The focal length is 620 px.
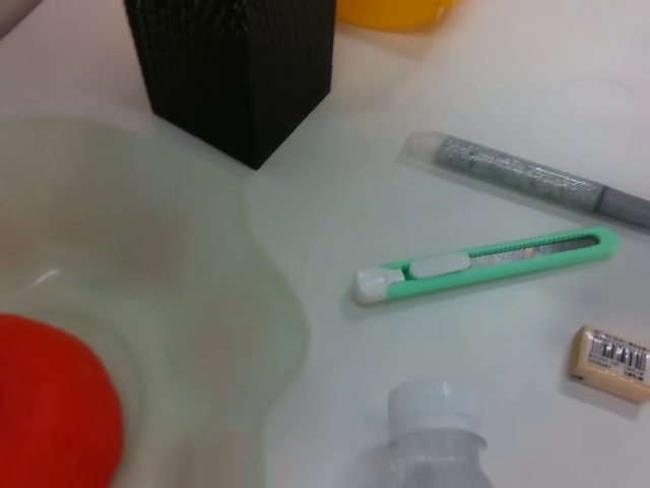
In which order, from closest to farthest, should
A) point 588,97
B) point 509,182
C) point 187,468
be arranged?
point 187,468, point 509,182, point 588,97

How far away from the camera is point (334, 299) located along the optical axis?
0.281 meters

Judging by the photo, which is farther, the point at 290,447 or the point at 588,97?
the point at 588,97

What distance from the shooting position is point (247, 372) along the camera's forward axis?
0.229 meters

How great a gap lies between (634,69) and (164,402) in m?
0.322

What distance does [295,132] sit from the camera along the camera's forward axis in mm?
335

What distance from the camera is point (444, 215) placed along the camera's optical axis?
0.308 metres

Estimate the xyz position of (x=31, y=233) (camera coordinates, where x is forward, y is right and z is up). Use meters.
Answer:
(0.275, -0.126, 0.006)

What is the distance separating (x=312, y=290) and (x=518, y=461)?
110 mm

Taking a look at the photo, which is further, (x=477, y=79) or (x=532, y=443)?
(x=477, y=79)

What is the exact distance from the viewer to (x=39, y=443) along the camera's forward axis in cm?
19.4

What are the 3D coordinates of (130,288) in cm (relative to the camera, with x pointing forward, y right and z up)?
(27.7, -8.4, -1.9)

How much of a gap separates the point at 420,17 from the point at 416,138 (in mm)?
73

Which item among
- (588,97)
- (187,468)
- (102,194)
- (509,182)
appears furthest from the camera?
(588,97)

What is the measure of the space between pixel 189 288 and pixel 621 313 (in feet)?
0.631

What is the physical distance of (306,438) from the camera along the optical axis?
24.8 cm

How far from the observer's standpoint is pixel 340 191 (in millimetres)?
315

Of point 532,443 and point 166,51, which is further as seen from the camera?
point 166,51

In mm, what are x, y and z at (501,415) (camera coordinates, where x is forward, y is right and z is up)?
(255, 75, -69)

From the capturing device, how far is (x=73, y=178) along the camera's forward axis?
0.881 ft

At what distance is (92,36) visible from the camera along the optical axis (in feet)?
1.222

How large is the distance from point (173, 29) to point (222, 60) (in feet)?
0.087

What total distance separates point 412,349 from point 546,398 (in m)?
0.058
